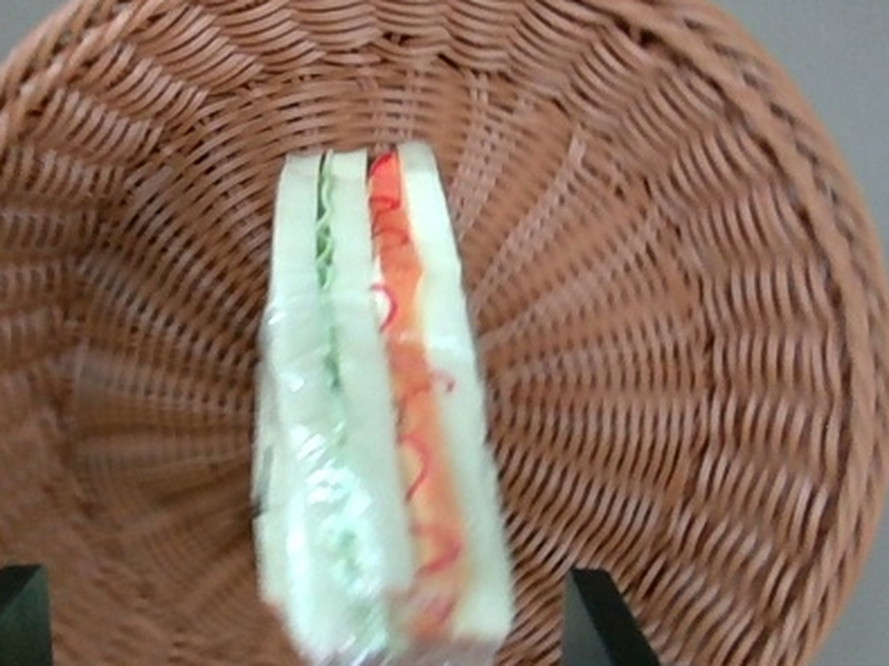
gripper-frame offset to the reddish-brown wicker basket at (662, 313): Right 0.106 m, up 0.028 m, forward 0.128 m.
the sandwich at (376, 435) lateral offset from jaws: Right 0.012 m.
the sandwich at (376, 435) depth along approach from the gripper tips: 0.041 m.
Up/down to aim the jaws at the sandwich at (376, 435) (camera frame): Up.
